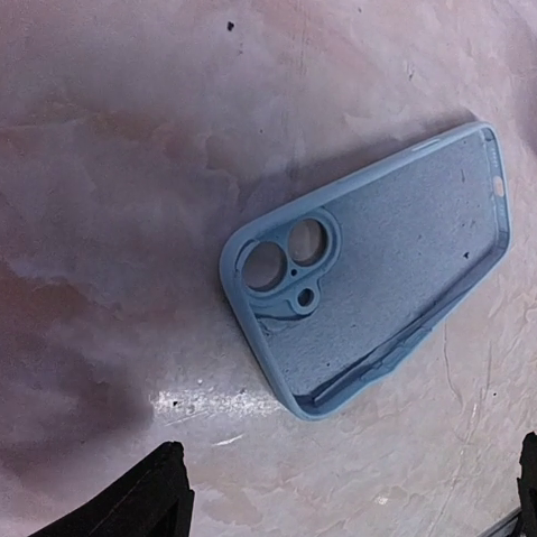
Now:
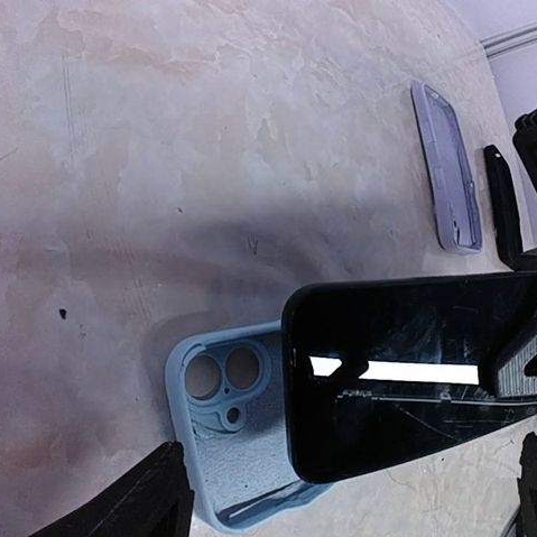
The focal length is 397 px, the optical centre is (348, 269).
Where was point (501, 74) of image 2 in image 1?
out of view
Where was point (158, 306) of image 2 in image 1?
[315, 67]
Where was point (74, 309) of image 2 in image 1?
[241, 29]
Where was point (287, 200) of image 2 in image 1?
[447, 57]
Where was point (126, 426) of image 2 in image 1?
[239, 149]
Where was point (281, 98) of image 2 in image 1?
out of view
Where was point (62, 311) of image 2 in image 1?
[230, 24]
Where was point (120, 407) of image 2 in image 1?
[242, 128]
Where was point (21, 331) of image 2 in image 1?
[185, 20]
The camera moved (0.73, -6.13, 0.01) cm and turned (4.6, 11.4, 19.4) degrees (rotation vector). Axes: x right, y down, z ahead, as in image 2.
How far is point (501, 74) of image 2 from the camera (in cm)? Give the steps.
Match in image 1: out of view, so can't triangulate
Depth by eye: about 69.5 cm
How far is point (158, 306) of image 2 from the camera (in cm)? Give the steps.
Match in image 1: (315, 67)
Lens distortion: too large to triangulate
Depth by eye: about 12.4 cm
